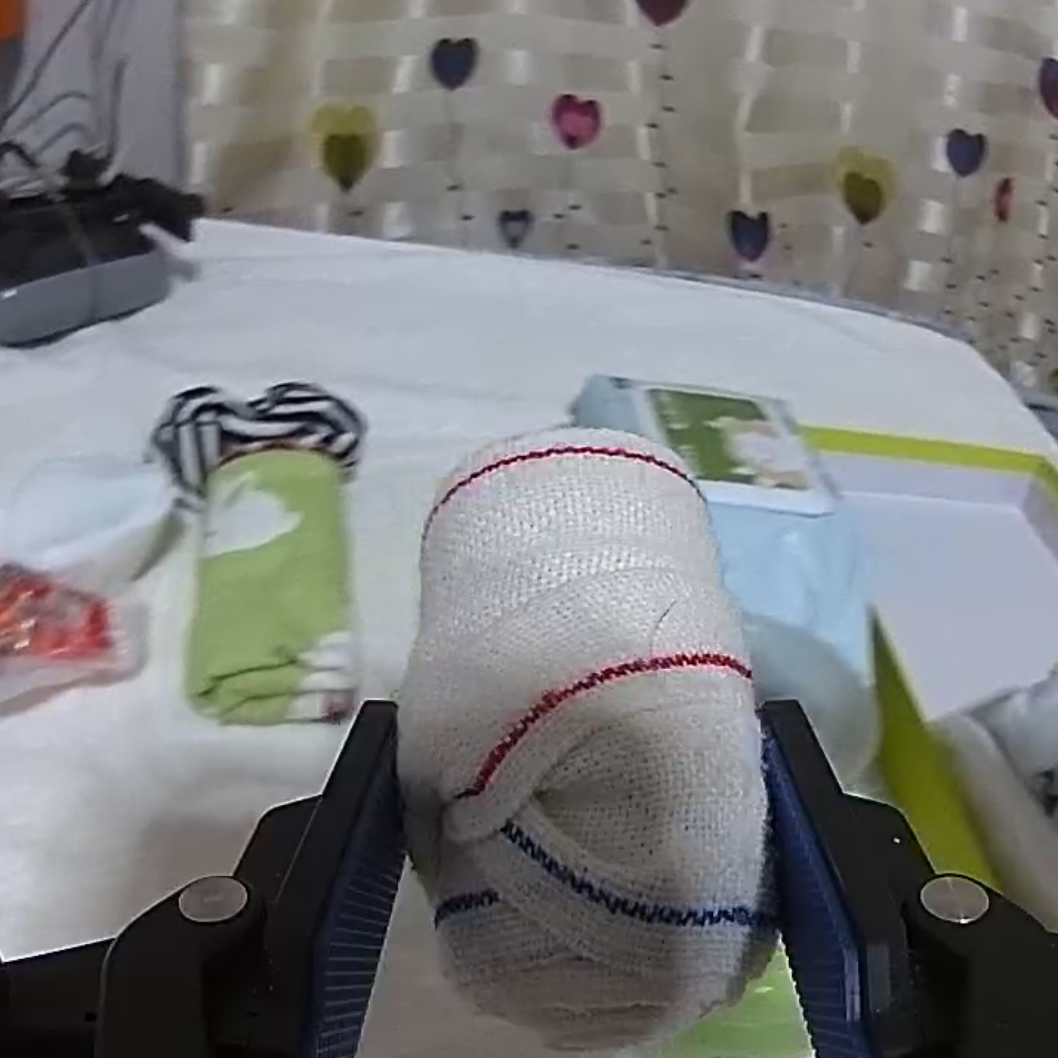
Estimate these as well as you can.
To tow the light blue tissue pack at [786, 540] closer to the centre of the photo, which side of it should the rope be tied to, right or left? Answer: left
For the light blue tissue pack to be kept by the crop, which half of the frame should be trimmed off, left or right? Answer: left
